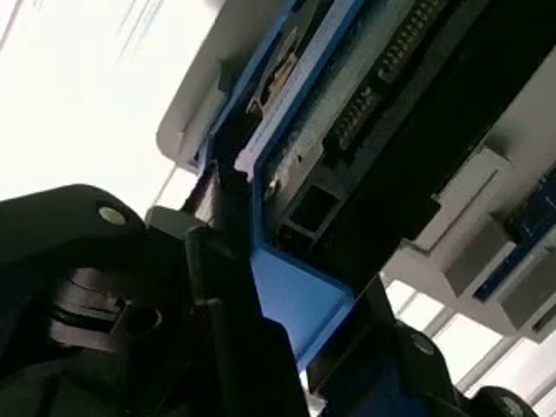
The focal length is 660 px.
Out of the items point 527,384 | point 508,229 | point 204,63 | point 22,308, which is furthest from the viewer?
point 527,384

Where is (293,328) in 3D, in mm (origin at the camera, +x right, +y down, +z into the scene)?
(3, 23, 124)

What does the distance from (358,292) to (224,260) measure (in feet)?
0.09

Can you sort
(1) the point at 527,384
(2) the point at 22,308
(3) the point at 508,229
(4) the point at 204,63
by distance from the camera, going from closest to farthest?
1. (2) the point at 22,308
2. (4) the point at 204,63
3. (3) the point at 508,229
4. (1) the point at 527,384

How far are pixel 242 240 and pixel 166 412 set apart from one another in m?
0.04

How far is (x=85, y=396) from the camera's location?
4.299ft

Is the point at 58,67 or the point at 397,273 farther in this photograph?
the point at 397,273

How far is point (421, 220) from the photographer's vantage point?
0.12 metres

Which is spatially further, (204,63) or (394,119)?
(204,63)

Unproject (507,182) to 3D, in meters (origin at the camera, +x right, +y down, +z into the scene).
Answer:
(0.100, -0.011, 0.296)

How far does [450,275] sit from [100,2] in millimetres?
192

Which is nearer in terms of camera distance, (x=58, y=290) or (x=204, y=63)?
(x=58, y=290)

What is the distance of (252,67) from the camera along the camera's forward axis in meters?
0.22

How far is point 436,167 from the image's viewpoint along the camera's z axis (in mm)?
113

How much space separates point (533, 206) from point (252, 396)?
244mm

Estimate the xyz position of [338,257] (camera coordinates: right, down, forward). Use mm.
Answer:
(11, 9, 121)

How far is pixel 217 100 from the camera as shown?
10.29 inches

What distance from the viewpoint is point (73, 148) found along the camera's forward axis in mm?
290

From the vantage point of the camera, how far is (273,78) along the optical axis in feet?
0.63

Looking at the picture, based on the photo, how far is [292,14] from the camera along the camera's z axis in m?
0.21

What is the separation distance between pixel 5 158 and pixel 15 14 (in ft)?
0.21

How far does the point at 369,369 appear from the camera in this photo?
0.12 m

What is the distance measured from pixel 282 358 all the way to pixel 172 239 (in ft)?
0.12
